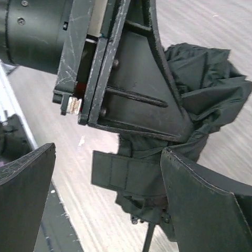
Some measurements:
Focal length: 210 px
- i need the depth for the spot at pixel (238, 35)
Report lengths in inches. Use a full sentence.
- In camera coordinates, the spot at pixel (238, 35) has a depth of 15.7 inches.
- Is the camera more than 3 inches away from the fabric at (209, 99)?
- yes
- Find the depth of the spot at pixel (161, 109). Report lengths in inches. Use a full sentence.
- From where the picture was taken, the spot at pixel (161, 109) is about 5.5 inches away.
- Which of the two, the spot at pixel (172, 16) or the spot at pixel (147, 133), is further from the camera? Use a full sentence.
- Comparing how far the spot at pixel (172, 16) and the spot at pixel (147, 133) are from the camera, the farther is the spot at pixel (172, 16).
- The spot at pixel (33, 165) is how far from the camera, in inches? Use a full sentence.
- The distance from the camera to the spot at pixel (33, 165) is 4.2 inches.
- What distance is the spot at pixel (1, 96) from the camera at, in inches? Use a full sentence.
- The distance between the lens and the spot at pixel (1, 96) is 21.4 inches.
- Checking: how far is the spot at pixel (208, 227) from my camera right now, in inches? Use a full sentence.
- From where the picture was taken, the spot at pixel (208, 227) is about 3.2 inches away.
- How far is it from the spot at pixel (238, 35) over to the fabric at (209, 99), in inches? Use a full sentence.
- The distance from the spot at pixel (238, 35) to the fabric at (209, 99) is 13.4 inches.
